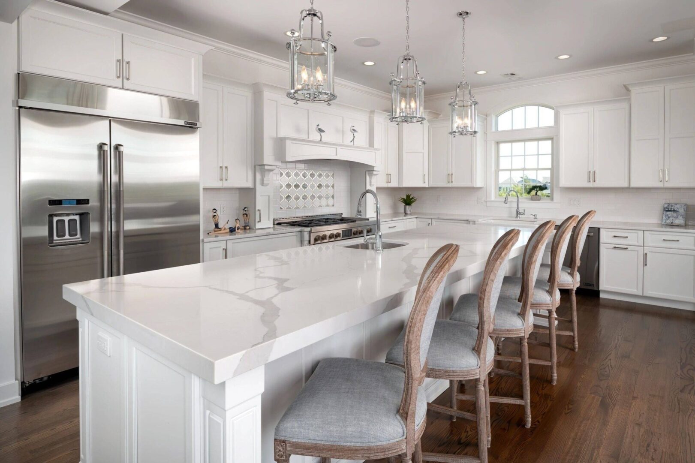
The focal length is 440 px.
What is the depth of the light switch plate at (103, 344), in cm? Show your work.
Edge pixels: (98, 332), (109, 356)
Real size ≈ 9.6 cm
Size in the image = √((109 - 98)² + (356 - 332)²) = 26 px
Distance = focal length · real size / size in the image = 440 · 9.6 / 26 = 162.5 cm
